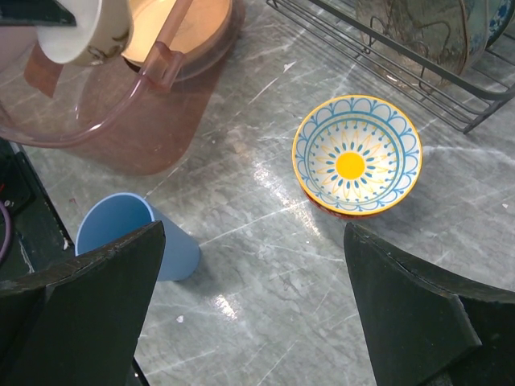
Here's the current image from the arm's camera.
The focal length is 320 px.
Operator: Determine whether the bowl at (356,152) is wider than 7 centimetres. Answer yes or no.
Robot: Yes
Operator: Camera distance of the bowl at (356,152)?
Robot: Roughly 35.2 centimetres
